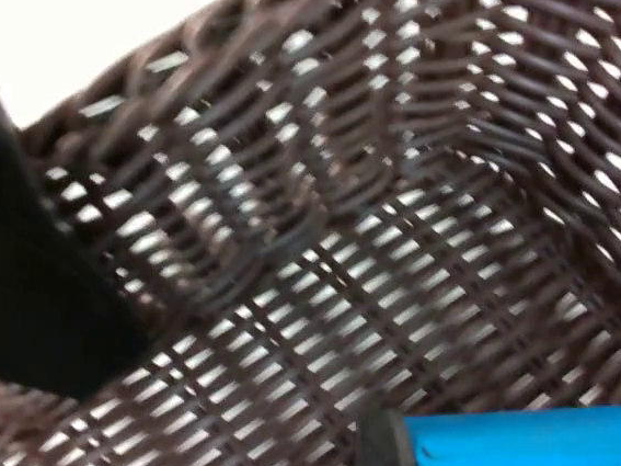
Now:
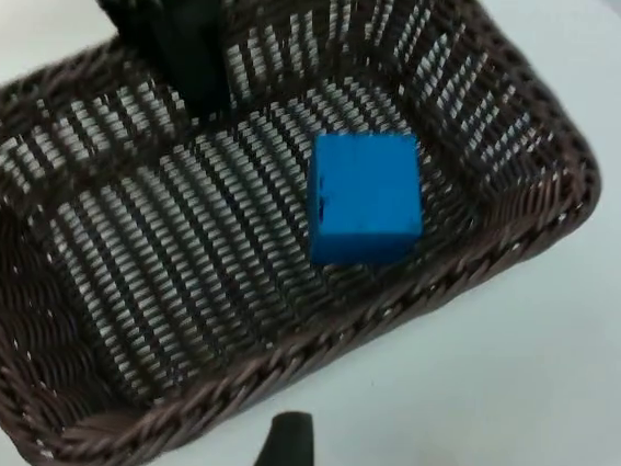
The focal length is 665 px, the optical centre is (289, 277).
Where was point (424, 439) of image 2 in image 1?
out of view
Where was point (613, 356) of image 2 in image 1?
out of view
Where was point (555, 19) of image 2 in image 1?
out of view
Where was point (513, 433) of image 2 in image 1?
out of view
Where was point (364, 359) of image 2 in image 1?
out of view
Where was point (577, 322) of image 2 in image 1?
out of view
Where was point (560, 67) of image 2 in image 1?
out of view
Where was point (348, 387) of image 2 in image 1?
out of view
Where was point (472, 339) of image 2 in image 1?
out of view
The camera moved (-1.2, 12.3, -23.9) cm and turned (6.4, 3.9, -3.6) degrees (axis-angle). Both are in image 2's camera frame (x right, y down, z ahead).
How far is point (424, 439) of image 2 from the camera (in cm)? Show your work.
Match in image 1: out of view, so can't triangulate
Depth ~ 43.9 cm
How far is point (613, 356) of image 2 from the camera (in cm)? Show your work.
Match in image 1: out of view, so can't triangulate
Depth ~ 47.4 cm
